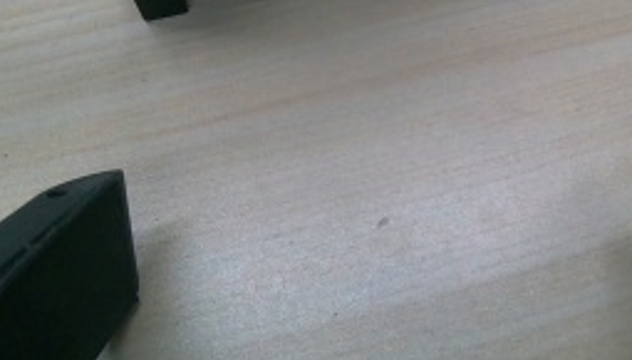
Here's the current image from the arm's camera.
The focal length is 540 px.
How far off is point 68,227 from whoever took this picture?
About 7.1 cm.
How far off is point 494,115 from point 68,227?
Just about 8.9 cm.
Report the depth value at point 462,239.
I'd estimate 10.9 cm.
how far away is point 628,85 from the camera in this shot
Depth: 12.1 cm.
